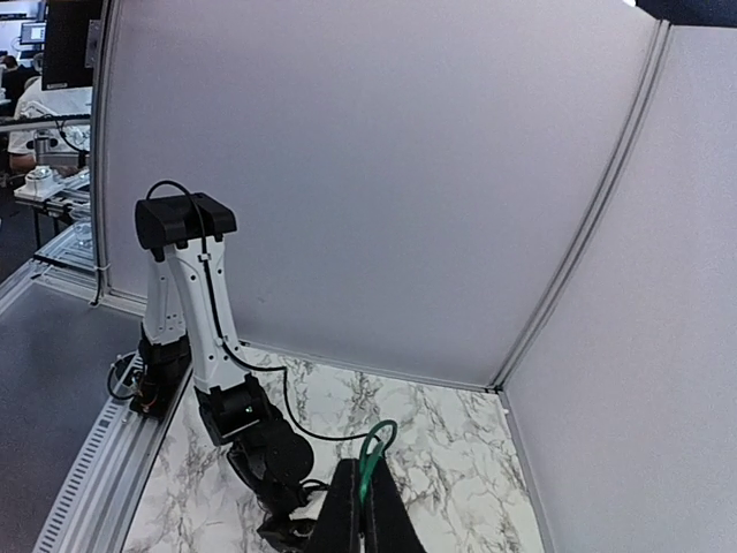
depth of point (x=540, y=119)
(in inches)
26.1
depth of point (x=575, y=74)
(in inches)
24.2
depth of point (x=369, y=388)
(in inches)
33.0
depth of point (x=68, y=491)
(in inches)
17.0
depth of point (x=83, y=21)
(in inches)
23.4
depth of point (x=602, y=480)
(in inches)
20.9
